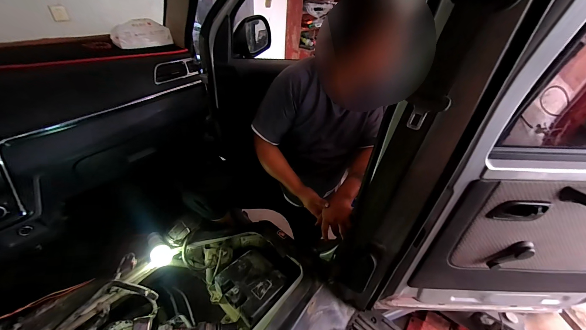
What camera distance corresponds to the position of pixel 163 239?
2.746 feet

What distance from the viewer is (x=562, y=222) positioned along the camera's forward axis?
645 mm

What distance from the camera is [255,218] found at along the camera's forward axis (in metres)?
1.813

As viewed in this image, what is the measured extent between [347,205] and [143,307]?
3.149ft

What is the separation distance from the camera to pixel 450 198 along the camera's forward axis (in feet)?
1.905

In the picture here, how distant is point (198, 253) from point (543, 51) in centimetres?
115.0

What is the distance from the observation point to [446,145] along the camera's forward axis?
0.499m

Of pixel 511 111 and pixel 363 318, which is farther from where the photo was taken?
pixel 363 318

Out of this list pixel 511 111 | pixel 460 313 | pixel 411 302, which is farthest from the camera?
pixel 460 313

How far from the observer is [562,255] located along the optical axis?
2.452ft

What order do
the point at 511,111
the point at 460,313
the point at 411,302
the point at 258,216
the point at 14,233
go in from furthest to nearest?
the point at 258,216 > the point at 460,313 > the point at 411,302 > the point at 14,233 > the point at 511,111

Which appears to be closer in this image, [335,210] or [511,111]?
[511,111]

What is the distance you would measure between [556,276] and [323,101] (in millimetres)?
964

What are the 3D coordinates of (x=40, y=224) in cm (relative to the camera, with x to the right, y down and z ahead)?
(-70.1, 16.6, 68.8)

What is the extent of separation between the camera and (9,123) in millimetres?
602

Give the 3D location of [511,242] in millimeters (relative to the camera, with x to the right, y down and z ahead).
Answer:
(595, 212, 674)

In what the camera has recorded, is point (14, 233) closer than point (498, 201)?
No

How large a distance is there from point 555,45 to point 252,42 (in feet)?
4.358

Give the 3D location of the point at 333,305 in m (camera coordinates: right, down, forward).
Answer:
(0.142, 0.493, 0.868)

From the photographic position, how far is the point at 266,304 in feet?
2.512

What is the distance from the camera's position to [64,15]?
5.779 ft

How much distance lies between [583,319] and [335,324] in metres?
1.879

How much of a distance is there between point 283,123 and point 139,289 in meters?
0.653
